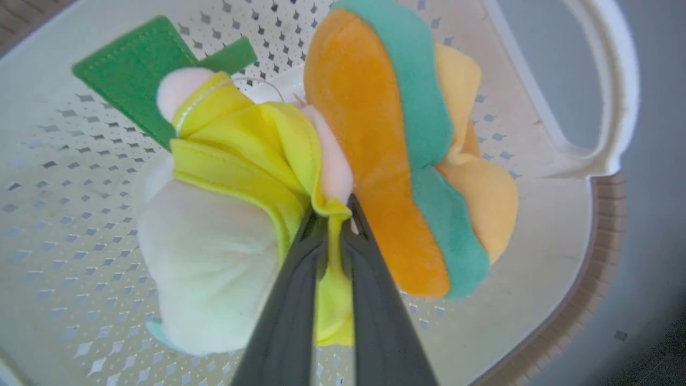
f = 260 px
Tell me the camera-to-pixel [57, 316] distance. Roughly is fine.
Somewhere near 140 mm.
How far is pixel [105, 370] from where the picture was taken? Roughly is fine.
Approximately 147 mm.
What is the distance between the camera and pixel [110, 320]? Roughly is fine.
That's 166 mm.
